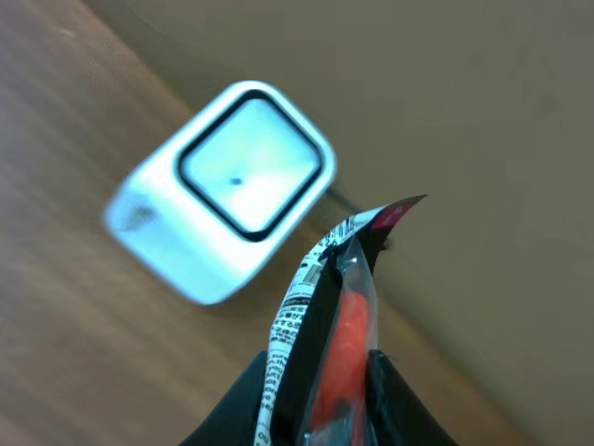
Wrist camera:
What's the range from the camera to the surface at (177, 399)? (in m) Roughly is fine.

0.25 m.

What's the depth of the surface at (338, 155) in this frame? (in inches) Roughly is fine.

13 in.

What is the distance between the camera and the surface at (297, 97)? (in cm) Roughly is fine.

31 cm.

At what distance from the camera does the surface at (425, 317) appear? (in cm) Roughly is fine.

40 cm.

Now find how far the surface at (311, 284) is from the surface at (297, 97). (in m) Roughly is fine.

0.24 m.

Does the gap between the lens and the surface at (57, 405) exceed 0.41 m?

No.

